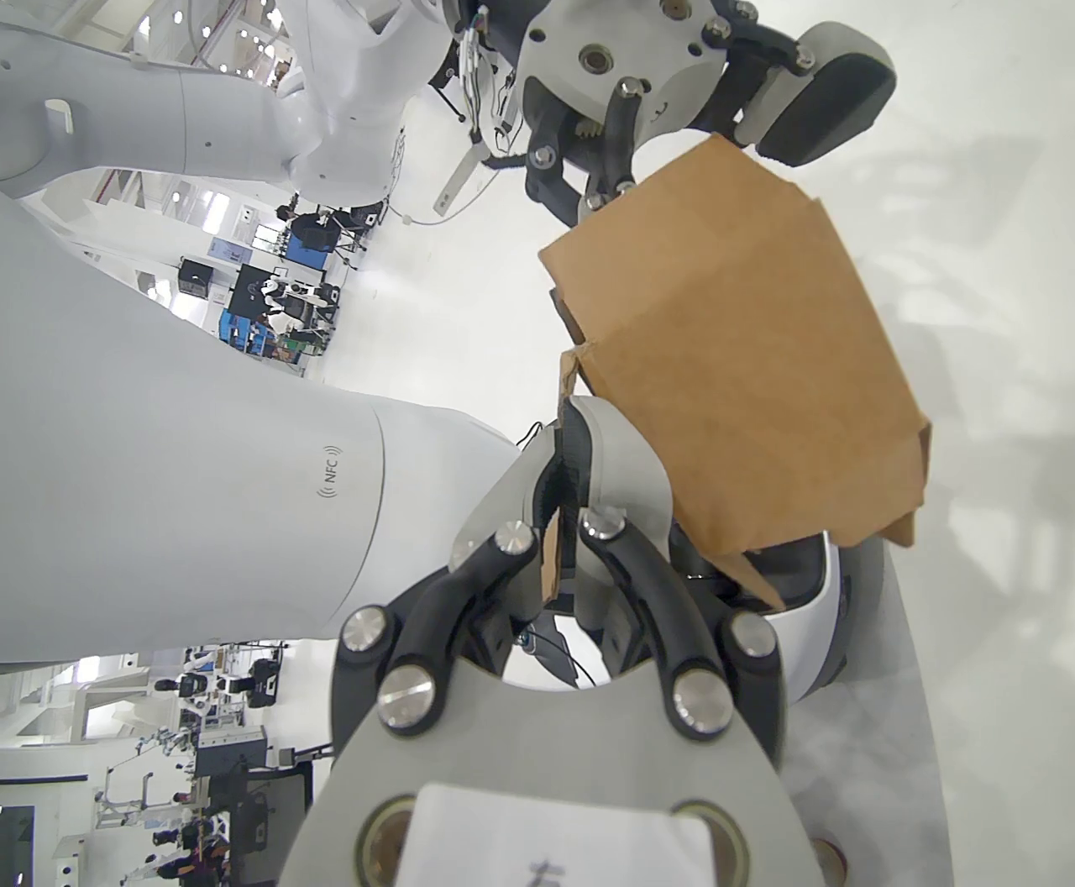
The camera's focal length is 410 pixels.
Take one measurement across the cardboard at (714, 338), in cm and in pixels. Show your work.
True size: about 12.2 cm
Edges: (636, 188), (815, 532)
Size in pixels = sqrt((815 - 636)^2 + (532 - 188)^2) = 388 px
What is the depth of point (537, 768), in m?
0.050
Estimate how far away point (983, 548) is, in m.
0.197
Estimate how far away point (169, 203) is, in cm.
455.8
